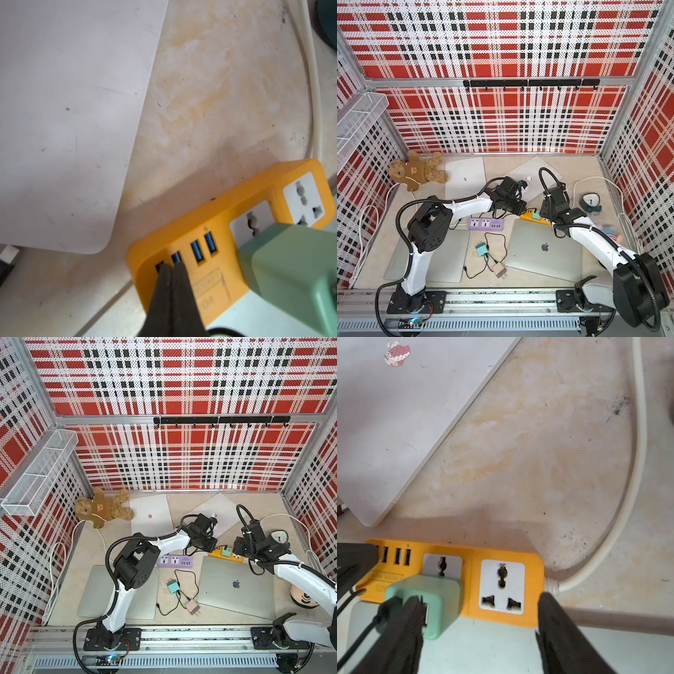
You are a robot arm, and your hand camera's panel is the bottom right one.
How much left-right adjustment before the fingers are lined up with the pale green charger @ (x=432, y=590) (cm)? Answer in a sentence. The horizontal offset in the image from the tool tip to the pale green charger @ (x=432, y=590) is 2.9 cm to the left.
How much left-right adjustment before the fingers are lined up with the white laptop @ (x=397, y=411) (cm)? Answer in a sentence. The horizontal offset in the image from the tool tip to the white laptop @ (x=397, y=411) is 8.7 cm to the left.
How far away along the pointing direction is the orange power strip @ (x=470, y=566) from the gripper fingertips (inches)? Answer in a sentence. Measured along the approach axis, the fingertips are short of the orange power strip @ (x=470, y=566) by 2.8 in.
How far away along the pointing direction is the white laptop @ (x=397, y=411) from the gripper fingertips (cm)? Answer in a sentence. The approach-axis offset between the TCP and the white laptop @ (x=397, y=411) is 18.7 cm.
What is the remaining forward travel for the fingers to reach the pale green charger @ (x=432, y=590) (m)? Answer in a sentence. Projected onto the approach axis, the distance from the fingertips to the pale green charger @ (x=432, y=590) comes to 0.035 m.
